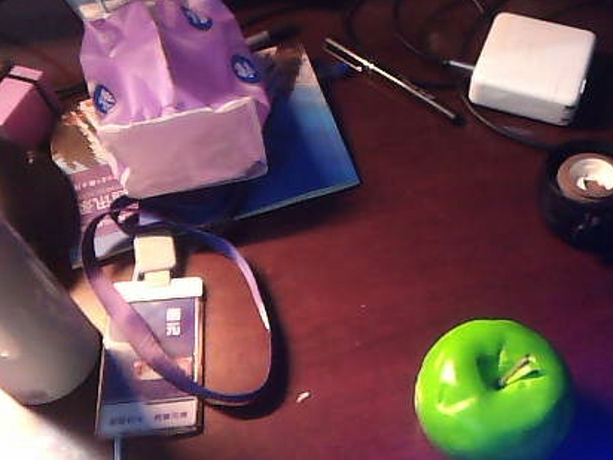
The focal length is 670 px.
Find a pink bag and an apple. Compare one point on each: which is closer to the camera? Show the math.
Pink bag: at (170, 67), depth: about 42.9 cm
Apple: at (494, 404), depth: about 32.8 cm
Depths: 32.8 < 42.9
Answer: apple
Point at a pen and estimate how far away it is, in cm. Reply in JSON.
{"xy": [359, 61], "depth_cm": 55.0}
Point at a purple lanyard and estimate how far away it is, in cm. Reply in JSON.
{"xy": [130, 322], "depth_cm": 42.9}
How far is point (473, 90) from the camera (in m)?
0.509
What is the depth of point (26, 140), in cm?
50.4
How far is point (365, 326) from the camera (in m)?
0.431
